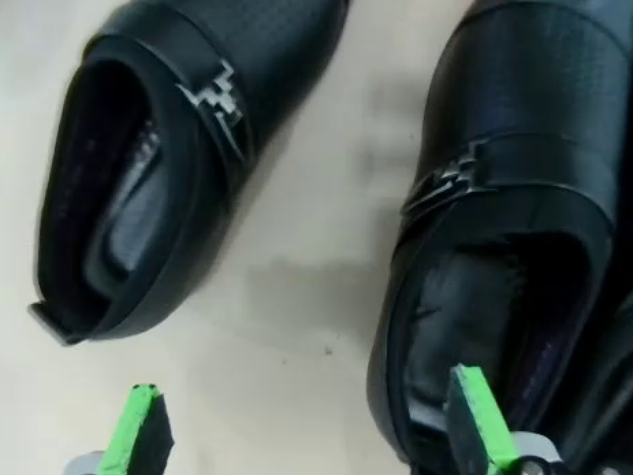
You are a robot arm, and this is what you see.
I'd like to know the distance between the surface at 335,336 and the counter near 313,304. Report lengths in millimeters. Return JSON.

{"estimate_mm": 21}

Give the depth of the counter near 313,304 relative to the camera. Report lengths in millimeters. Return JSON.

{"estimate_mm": 265}

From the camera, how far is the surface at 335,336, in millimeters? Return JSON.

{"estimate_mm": 265}

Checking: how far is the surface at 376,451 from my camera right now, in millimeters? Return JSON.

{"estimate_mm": 272}

